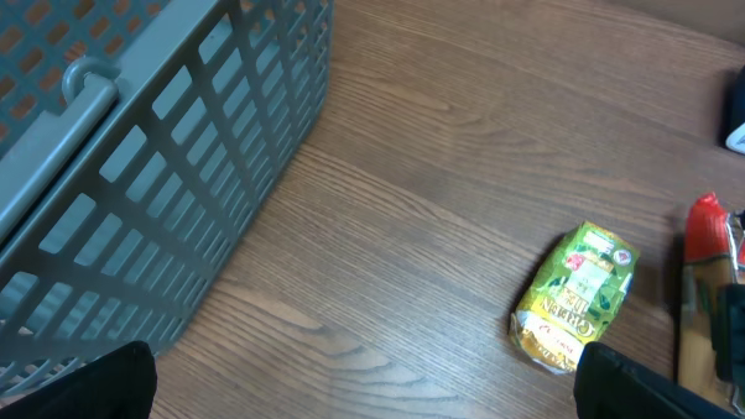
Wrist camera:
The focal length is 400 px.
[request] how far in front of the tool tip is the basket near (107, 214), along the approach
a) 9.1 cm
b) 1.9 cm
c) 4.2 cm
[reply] a
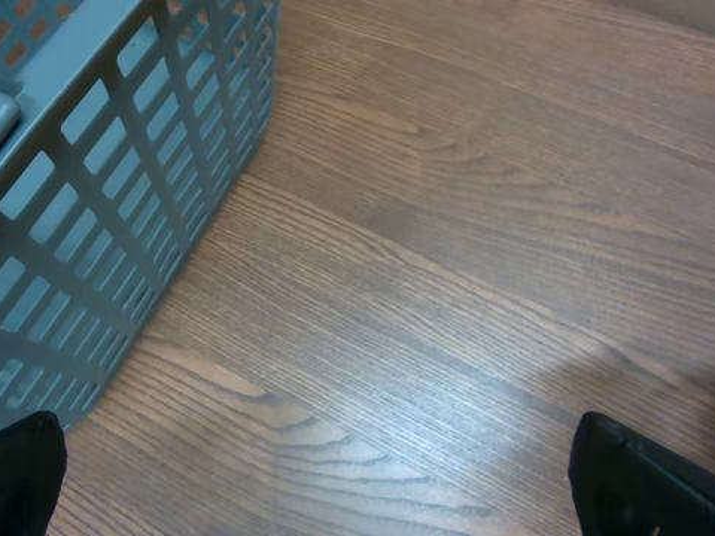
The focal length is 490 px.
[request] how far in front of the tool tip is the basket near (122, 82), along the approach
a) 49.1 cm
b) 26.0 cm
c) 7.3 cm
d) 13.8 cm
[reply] d
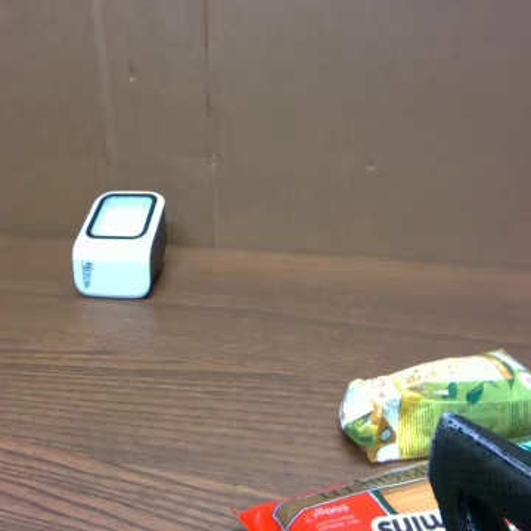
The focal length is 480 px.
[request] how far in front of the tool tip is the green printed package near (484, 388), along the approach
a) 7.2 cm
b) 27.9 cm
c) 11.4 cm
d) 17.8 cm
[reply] d
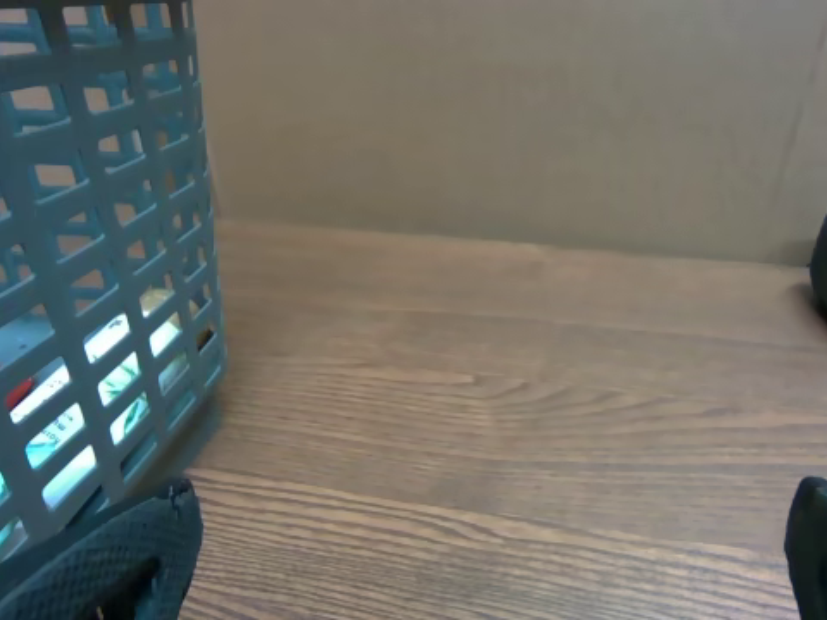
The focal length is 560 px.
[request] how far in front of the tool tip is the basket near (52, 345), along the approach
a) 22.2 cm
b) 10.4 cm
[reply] b
